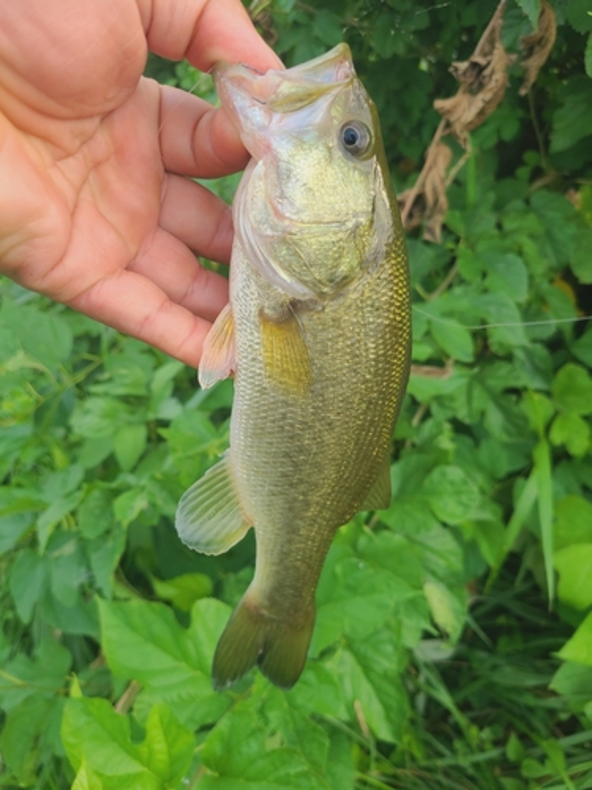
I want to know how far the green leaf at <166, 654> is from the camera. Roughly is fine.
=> approx. 40 cm
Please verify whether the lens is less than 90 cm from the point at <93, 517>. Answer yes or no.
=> yes
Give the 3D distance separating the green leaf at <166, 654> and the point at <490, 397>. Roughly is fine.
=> approx. 27 cm
